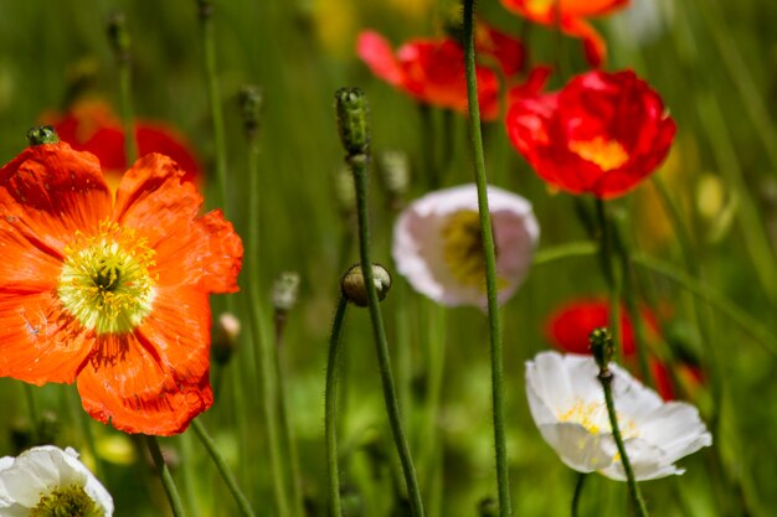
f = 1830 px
Give me the width of the green flower center at (108, 279), please. Report lengths in inches.

The span of the green flower center at (108, 279) from edge to edge is 1in.

How long is the blurred red flower at (448, 67) (inches)?

Measured end to end, the blurred red flower at (448, 67) is approximately 3in.

How far back from the lens is the crinkled orange petal at (140, 387) (inches)?

Along the camera's viewing axis, the crinkled orange petal at (140, 387) is 19in out.

